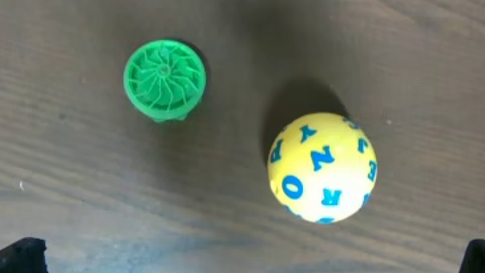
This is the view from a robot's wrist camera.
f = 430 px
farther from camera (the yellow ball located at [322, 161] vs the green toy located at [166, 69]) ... The green toy
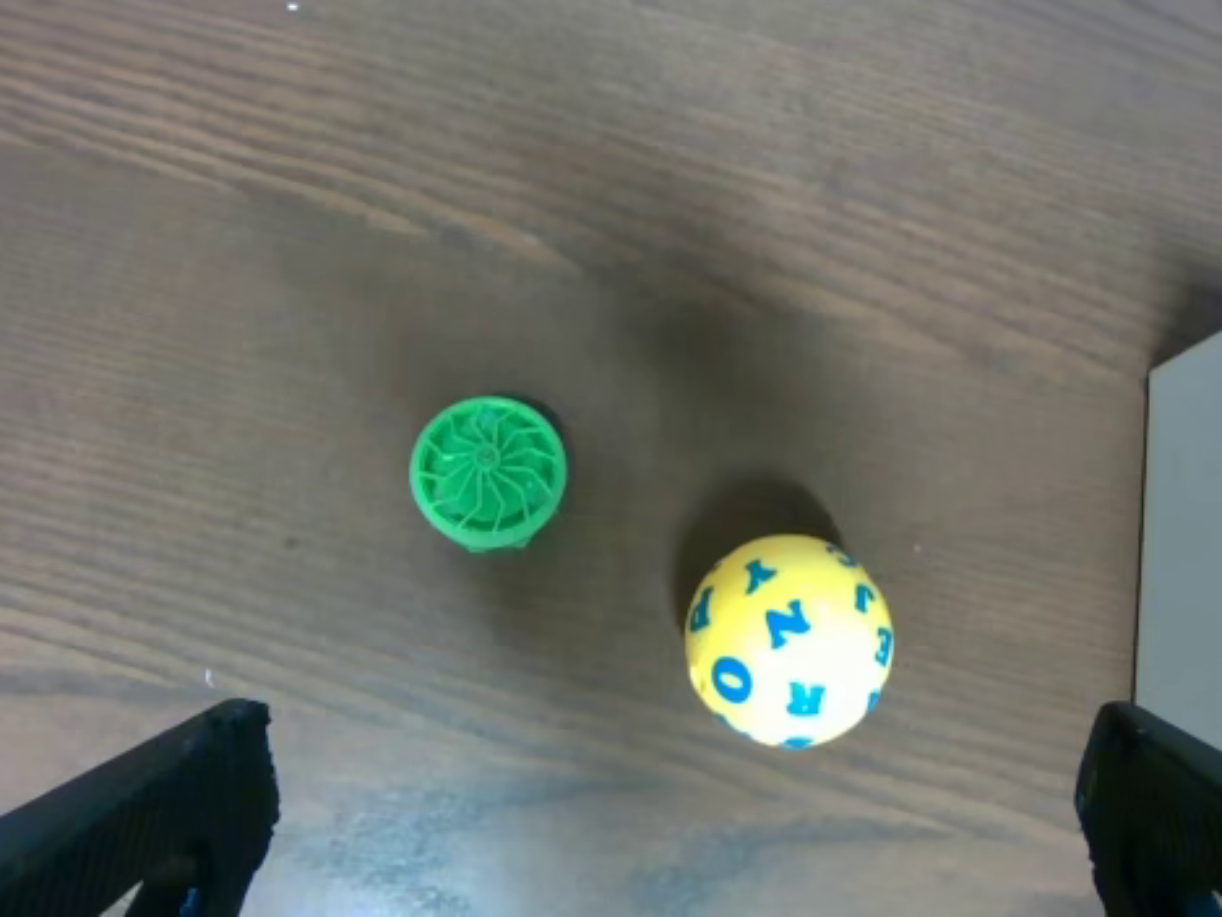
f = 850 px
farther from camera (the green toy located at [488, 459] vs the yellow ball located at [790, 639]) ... The green toy
